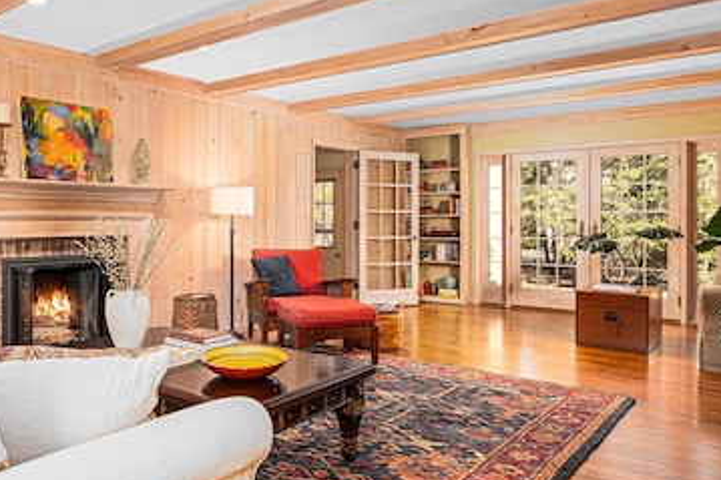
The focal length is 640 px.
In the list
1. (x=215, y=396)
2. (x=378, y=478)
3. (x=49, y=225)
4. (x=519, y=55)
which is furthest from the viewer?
(x=519, y=55)

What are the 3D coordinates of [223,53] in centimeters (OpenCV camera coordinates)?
(-102, -139, 463)

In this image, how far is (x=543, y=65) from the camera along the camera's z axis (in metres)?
5.18

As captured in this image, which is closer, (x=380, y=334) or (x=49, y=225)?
(x=49, y=225)

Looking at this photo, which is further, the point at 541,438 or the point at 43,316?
the point at 43,316

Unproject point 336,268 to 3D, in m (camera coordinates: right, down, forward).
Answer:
(-0.33, 0.35, 8.00)

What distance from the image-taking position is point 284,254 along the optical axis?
557cm

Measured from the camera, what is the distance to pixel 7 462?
1.17 m

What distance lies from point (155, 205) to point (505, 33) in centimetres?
293

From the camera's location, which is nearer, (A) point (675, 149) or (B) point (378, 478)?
(B) point (378, 478)

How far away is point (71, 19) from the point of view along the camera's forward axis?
3684 mm

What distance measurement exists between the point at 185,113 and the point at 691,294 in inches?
214

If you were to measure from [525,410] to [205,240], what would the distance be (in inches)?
122

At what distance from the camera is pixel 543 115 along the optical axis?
766 cm

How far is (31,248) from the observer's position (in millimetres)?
4144

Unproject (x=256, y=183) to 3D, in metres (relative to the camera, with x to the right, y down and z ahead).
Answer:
(-1.04, -0.55, 6.15)

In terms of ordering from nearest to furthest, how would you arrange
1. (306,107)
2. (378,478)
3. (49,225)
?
(378,478), (49,225), (306,107)

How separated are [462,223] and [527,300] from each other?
121 centimetres

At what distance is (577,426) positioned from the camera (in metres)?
3.53

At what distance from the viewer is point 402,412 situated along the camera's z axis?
364 centimetres

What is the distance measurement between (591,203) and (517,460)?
505 cm

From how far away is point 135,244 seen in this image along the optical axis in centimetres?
481

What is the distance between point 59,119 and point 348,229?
13.8ft
